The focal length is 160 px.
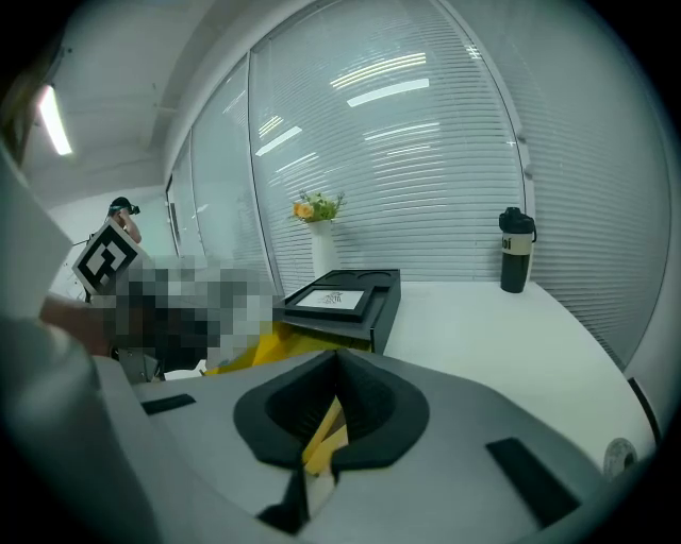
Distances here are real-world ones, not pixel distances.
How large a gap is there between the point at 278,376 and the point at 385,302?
20.9 centimetres

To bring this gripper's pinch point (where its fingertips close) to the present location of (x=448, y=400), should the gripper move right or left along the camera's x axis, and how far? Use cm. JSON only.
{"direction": "right", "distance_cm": 4.5}

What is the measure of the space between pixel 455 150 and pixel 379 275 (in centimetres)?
43.8

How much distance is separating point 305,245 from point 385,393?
2.283ft

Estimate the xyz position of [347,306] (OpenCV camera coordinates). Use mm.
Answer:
(11, 63, 261)

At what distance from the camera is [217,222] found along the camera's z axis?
1.06 m

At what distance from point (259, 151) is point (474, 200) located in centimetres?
96.0

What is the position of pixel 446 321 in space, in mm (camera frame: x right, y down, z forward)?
(215, 108, 285)

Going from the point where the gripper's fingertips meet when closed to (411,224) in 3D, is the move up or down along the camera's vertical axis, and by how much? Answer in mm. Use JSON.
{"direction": "up", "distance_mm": 193}

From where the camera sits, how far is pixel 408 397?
0.05 metres

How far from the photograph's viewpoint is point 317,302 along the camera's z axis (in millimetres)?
294

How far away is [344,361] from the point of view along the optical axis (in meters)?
0.09

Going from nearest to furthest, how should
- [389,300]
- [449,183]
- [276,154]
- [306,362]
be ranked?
[306,362] < [389,300] < [449,183] < [276,154]

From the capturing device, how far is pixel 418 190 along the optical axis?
43.6 cm

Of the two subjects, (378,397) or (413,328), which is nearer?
(378,397)

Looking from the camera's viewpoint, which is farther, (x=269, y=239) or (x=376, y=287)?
(x=269, y=239)

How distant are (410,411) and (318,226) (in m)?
0.49

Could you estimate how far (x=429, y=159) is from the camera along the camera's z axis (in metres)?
0.39

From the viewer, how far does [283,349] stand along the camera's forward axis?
0.882 ft

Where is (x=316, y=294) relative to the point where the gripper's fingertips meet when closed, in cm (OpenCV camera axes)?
(-4.4, 0.2, 22.5)

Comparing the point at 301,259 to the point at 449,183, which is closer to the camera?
the point at 449,183

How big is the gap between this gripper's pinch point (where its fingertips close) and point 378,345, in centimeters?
12.8

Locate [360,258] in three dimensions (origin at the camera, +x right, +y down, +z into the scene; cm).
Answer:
(7.2, -3.7, 59.8)

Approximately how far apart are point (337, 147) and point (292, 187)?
0.26m

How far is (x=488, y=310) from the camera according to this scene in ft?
0.89

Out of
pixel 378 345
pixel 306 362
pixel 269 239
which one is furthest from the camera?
pixel 269 239

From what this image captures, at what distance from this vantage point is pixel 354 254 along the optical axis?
604 millimetres
